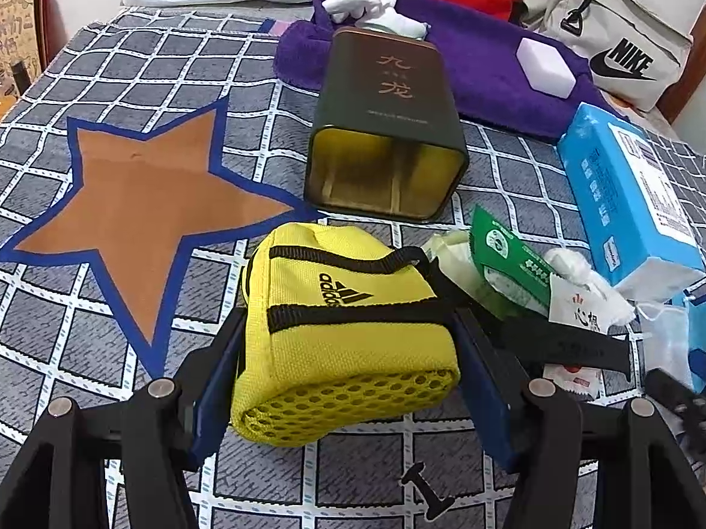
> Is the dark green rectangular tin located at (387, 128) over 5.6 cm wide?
Yes
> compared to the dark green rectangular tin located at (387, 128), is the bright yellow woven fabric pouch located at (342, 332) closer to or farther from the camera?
Closer
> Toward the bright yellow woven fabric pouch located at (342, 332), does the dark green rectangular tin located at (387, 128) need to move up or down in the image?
Down
